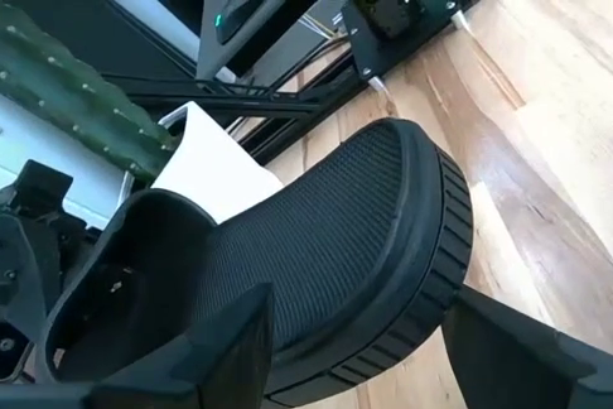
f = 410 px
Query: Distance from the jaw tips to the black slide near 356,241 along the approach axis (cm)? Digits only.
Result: 0.8
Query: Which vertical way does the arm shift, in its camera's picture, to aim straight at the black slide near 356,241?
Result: up
